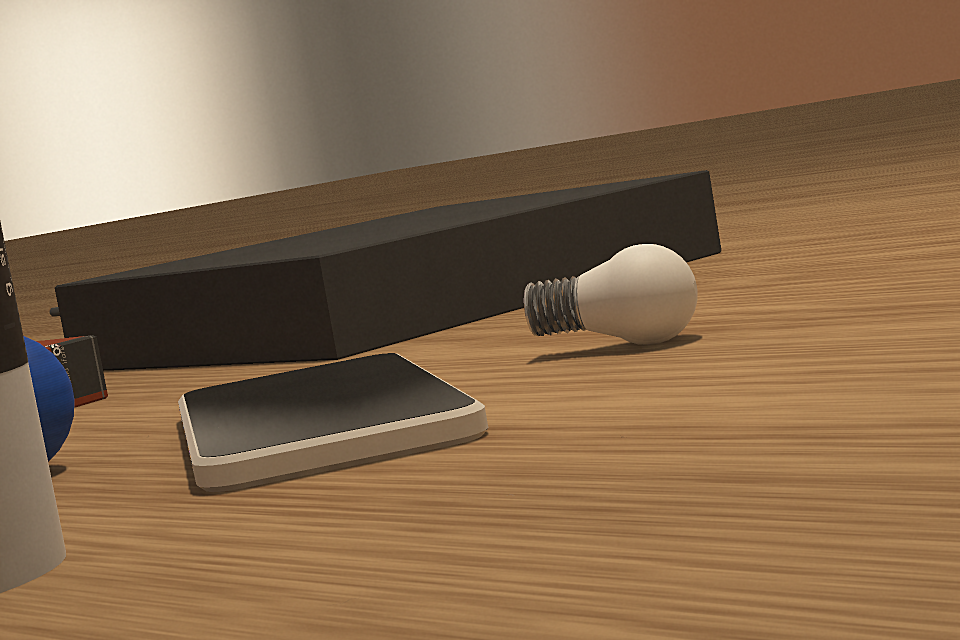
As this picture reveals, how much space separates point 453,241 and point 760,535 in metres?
0.39

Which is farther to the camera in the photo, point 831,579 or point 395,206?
point 395,206

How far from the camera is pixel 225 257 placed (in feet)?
2.36

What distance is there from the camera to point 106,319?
0.71 m

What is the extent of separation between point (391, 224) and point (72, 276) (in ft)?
3.52

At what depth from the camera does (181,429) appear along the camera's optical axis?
19.82 inches

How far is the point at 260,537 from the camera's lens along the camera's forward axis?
0.33m

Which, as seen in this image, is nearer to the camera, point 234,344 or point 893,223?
point 234,344

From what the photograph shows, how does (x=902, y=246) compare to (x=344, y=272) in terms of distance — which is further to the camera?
(x=902, y=246)

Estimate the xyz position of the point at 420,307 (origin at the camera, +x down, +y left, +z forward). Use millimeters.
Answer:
(-5, 22, 640)

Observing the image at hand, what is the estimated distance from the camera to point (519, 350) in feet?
1.81

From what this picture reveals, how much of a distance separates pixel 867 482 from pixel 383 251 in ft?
1.16

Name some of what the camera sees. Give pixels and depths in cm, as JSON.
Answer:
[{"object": "box", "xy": [379, 276], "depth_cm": 62.7}]

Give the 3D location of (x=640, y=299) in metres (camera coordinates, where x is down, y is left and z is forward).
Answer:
(-0.006, -0.046, 0.496)

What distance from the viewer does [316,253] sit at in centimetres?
62.4

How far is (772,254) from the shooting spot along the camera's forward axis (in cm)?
72.5

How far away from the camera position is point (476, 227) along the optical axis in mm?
663

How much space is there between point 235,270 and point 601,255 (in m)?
0.16
